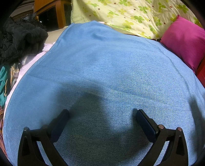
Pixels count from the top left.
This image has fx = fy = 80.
<question>closest to cam between the blue cloth located at [102, 71] and the surface at [134, 50]?</question>
<answer>The blue cloth located at [102, 71]</answer>
<question>Tell me how far into the scene the surface at [63, 127] sits, measured from the camera.</question>
<answer>Roughly 3.2 in</answer>
<question>Need to know the nearer one: the surface at [66, 66] or the surface at [49, 96].</question>
<answer>The surface at [49, 96]</answer>
<question>farther from camera: the surface at [73, 48] or the surface at [95, 24]?</question>
<answer>The surface at [95, 24]</answer>
